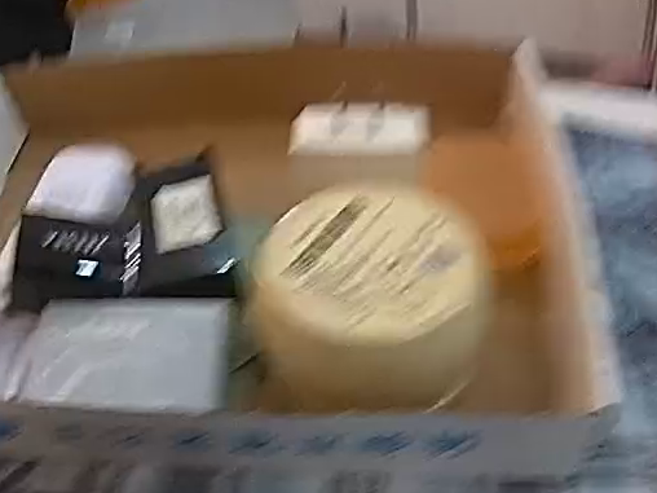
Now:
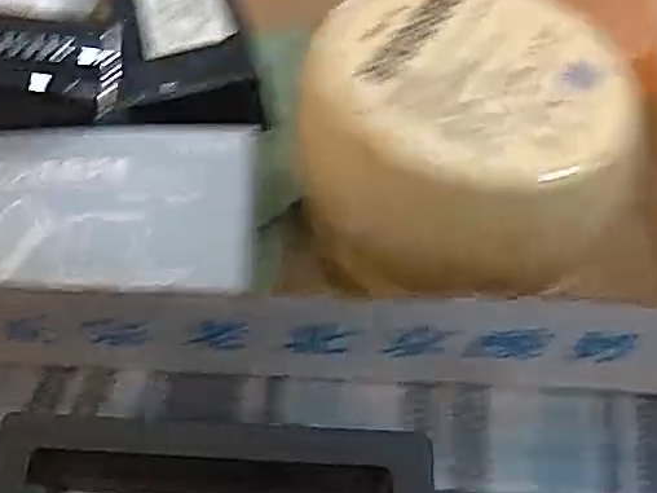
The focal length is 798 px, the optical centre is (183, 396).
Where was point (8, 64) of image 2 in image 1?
[63, 255]
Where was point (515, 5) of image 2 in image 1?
[406, 207]
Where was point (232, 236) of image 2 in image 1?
[207, 374]
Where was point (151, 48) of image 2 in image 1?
[162, 242]
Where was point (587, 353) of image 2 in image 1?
[444, 449]
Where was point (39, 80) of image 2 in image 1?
[85, 267]
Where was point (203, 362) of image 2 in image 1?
[189, 459]
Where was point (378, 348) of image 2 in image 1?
[297, 448]
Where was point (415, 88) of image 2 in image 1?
[322, 278]
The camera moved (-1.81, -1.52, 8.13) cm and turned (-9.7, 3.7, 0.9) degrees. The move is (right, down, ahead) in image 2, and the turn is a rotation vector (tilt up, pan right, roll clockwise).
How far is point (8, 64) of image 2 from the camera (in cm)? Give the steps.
In image 1: (63, 255)
Lens distortion: too large to triangulate
Estimated depth ~ 16.3 cm
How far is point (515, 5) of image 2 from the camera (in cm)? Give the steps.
In image 1: (406, 207)
Lens distortion: too large to triangulate
Estimated depth ~ 14.2 cm
